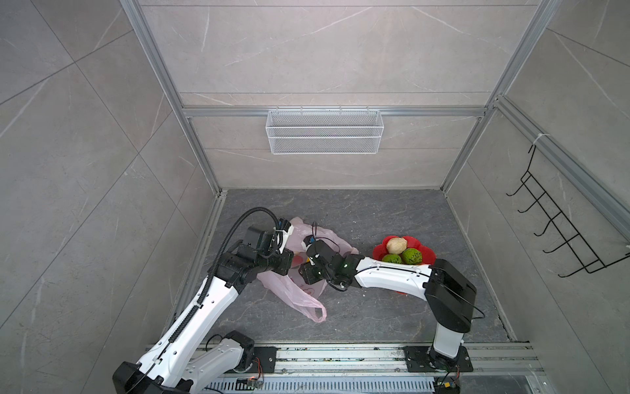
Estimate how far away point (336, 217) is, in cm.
111.6
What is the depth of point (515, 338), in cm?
83.7
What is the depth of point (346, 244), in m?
0.84
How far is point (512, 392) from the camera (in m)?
0.70
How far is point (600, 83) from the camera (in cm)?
59.2
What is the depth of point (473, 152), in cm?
106.3
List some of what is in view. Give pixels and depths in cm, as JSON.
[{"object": "black wire hook rack", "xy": [592, 262], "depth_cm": 59.4}]
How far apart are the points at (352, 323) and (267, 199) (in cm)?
68.6
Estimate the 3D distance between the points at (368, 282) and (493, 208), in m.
0.70
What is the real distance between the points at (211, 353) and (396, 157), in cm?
101.6
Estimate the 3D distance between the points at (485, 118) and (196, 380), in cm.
123.1
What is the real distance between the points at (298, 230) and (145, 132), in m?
0.60
